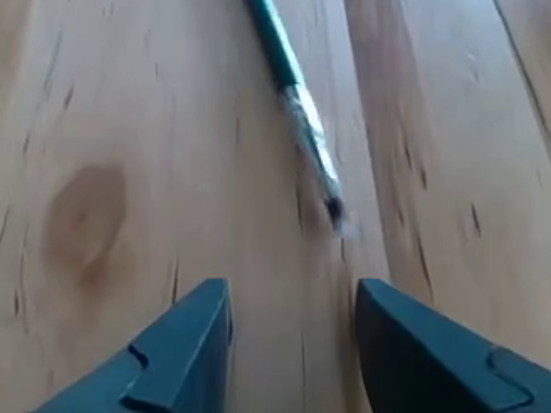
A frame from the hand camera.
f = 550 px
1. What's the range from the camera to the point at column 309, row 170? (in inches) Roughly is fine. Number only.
5
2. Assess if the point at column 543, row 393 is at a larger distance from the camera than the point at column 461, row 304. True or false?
False
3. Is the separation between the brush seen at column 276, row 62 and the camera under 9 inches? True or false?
True
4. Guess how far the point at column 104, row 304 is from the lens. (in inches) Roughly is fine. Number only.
4
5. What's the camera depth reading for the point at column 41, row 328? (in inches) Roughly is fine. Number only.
4
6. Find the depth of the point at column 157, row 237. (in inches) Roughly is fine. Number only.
4
